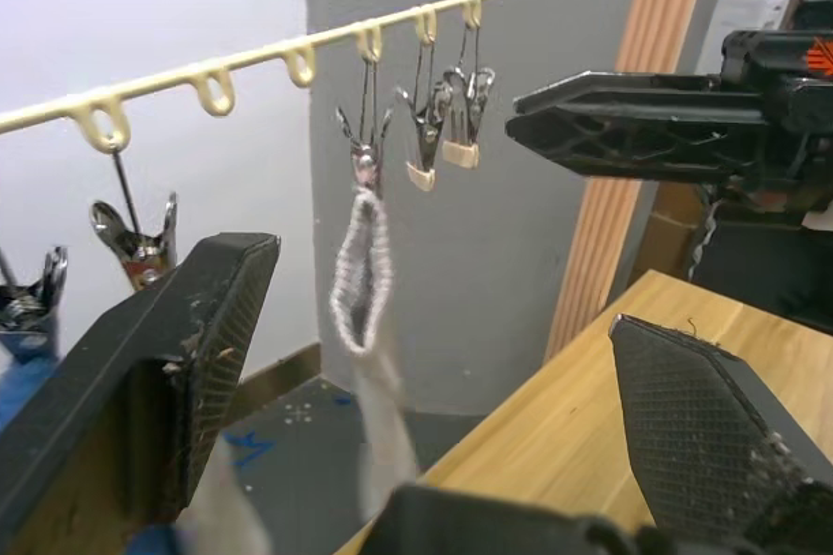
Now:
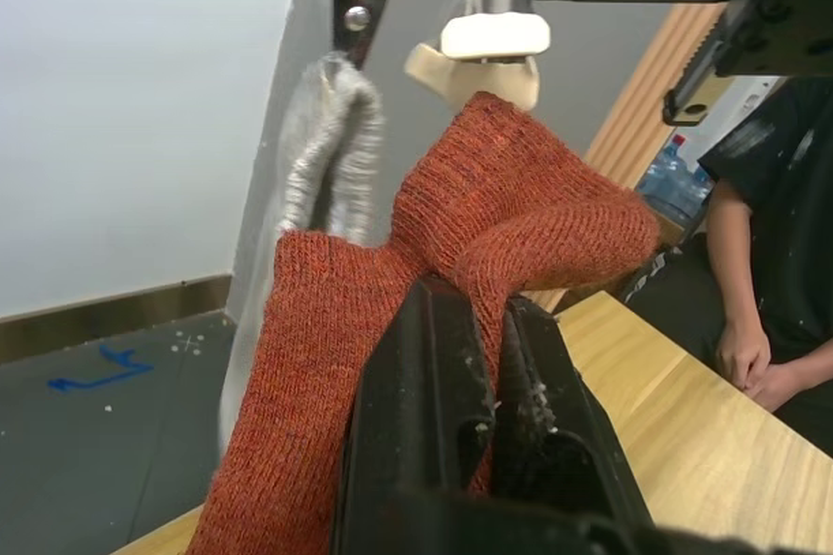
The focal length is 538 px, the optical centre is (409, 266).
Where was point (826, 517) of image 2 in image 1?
out of view
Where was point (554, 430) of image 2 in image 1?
on the gripper
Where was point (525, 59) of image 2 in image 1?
moved
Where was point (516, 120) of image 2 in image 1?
moved
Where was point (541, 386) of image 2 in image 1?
on the gripper
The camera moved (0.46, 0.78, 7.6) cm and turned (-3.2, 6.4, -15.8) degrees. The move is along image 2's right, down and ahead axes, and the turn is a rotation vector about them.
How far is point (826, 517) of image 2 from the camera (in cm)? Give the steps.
Match in image 1: out of view, so can't triangulate
Depth by eye: about 33.6 cm
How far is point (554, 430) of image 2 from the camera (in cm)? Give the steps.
Match in image 1: it moves with the camera, so can't triangulate
Depth by eye: about 6.2 cm
